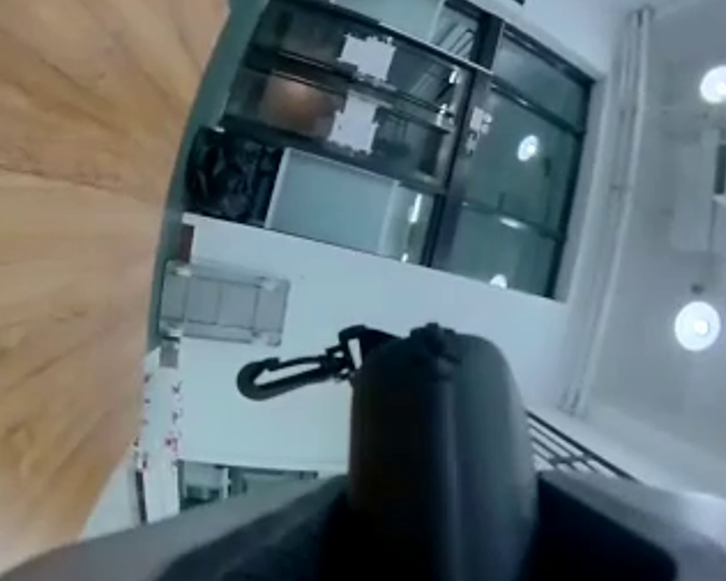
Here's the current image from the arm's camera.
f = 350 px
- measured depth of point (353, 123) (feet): 11.3
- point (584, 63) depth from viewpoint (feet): 11.7
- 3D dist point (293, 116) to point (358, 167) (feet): 2.7
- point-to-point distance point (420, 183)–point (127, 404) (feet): 11.3
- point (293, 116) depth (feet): 10.9
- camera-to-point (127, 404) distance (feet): 2.1
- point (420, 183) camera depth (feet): 11.9
